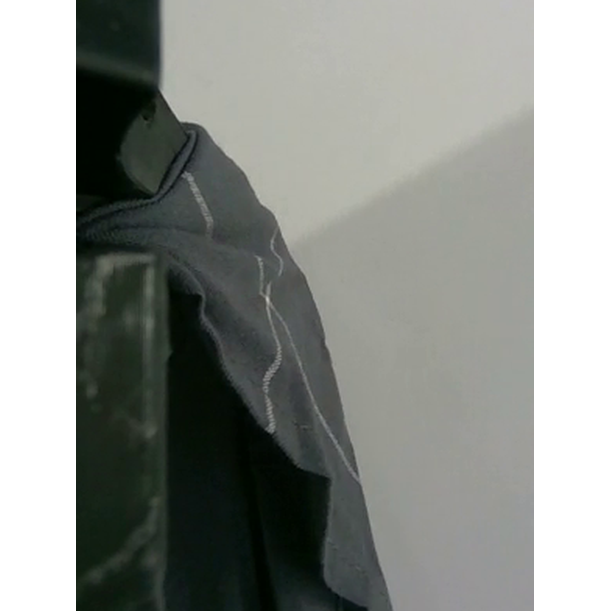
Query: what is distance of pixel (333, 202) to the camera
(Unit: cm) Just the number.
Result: 61
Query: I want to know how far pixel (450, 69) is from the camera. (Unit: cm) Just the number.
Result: 54
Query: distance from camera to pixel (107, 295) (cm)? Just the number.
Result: 3
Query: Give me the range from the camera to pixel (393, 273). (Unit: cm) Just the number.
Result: 61
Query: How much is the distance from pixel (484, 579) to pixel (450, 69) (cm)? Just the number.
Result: 43
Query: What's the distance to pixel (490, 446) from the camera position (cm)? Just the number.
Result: 51
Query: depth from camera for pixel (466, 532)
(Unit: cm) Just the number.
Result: 49
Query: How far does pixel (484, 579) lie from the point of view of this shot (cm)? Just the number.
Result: 47
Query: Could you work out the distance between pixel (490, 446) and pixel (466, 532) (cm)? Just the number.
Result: 7
